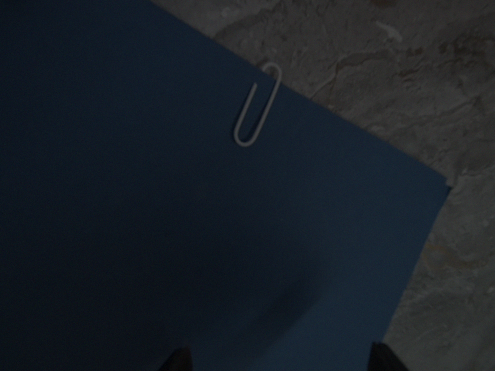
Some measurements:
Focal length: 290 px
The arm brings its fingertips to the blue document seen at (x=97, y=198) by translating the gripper 0.055 meters to the left, 0.047 meters up and 0.016 meters forward.
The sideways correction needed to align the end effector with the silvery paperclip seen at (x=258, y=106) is 0.008 meters to the left.
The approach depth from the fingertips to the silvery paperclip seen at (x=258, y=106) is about 0.038 meters.
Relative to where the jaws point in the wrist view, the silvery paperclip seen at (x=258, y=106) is 0.068 meters up.
